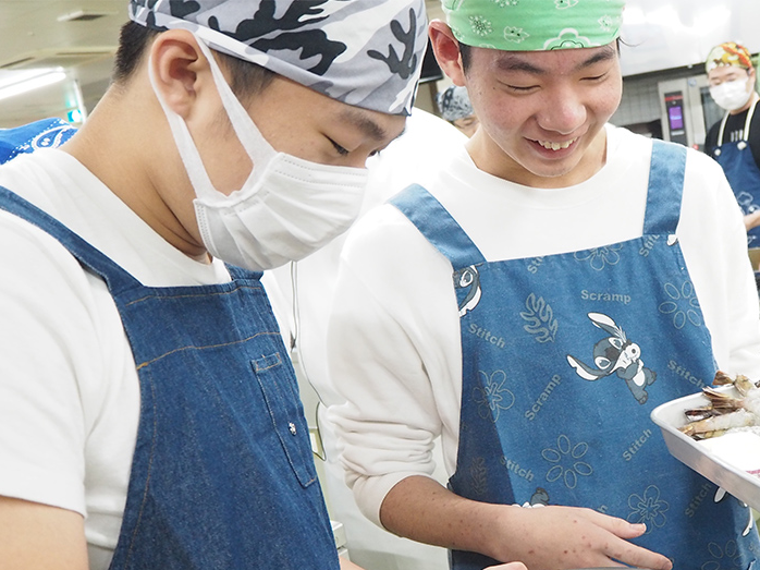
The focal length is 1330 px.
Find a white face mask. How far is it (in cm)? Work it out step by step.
Pixel: (267, 195)
Edges: (150, 81), (331, 239)
Apparent size = √((331 − 150)² + (239 − 81)²) = 240 px
Physical size ≈ 19.7 cm
Depth = focal length × physical size ÷ apparent size = 1330 × 19.7 ÷ 240 = 109.2 cm
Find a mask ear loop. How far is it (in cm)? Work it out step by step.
Pixel: (185, 145)
Edges: (150, 58), (209, 197)
Apparent size = √((209 − 150)² + (197 − 58)²) = 151 px
Physical size ≈ 11.8 cm
Depth = focal length × physical size ÷ apparent size = 1330 × 11.8 ÷ 151 = 103.9 cm
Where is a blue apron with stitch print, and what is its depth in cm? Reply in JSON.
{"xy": [596, 390], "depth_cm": 140.2}
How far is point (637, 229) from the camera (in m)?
1.45
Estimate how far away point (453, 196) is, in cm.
142.2
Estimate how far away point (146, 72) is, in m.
1.03
